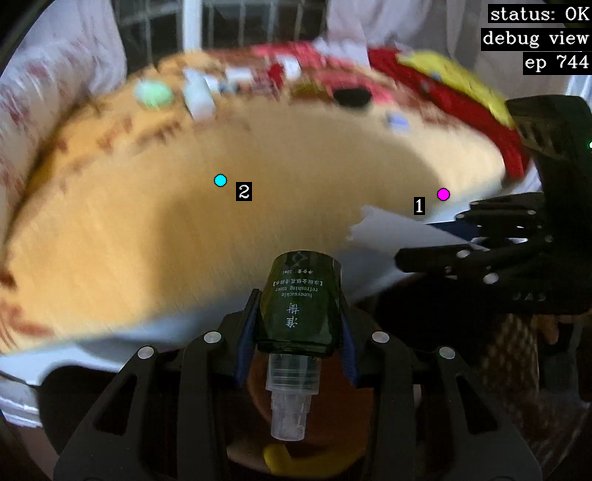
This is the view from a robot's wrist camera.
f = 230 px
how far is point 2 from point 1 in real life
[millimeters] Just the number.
226
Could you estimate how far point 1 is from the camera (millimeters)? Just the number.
211
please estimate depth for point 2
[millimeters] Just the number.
164
